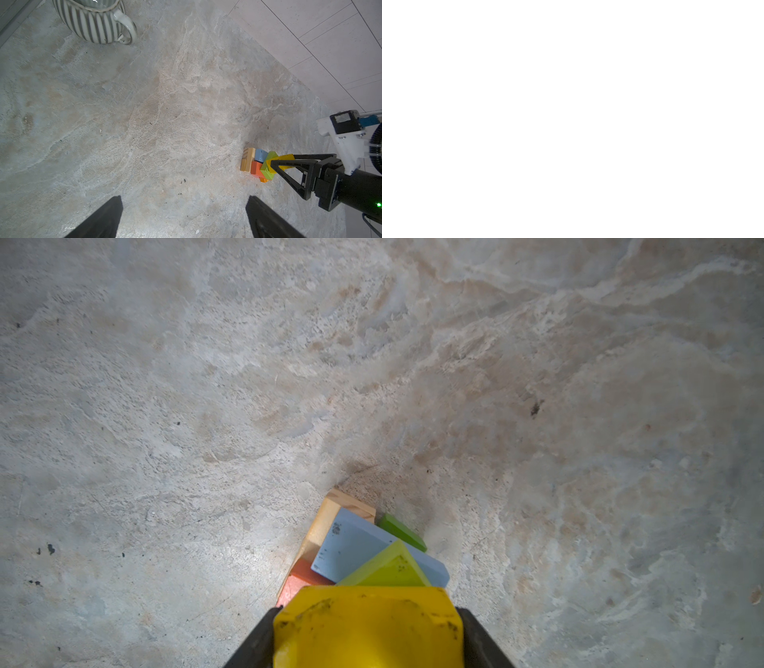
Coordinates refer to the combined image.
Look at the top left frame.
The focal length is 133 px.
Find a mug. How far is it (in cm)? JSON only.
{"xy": [93, 20], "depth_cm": 20.1}
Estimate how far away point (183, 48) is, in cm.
33.9
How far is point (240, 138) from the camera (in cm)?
37.5
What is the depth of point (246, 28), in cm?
46.4
